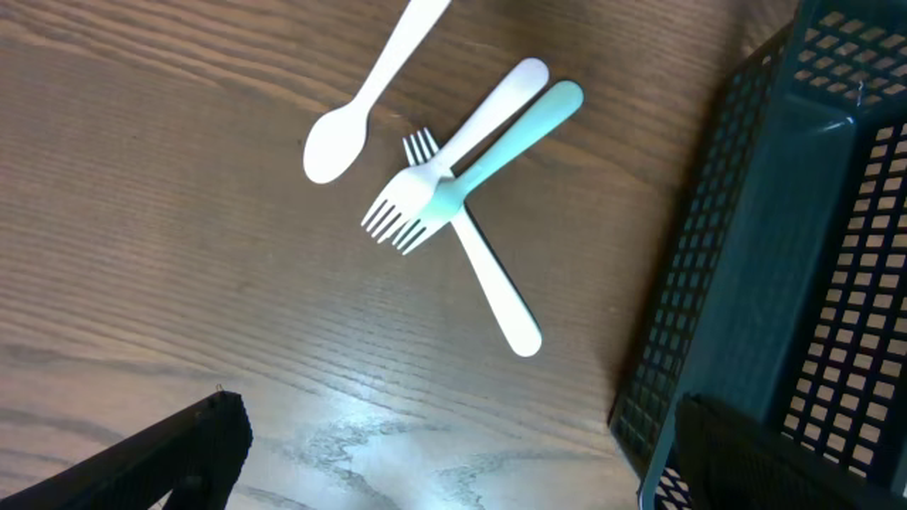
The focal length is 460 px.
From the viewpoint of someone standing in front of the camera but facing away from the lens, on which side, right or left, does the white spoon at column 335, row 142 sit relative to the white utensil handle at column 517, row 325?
left
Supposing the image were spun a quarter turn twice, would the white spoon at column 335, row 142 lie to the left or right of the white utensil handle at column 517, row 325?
right
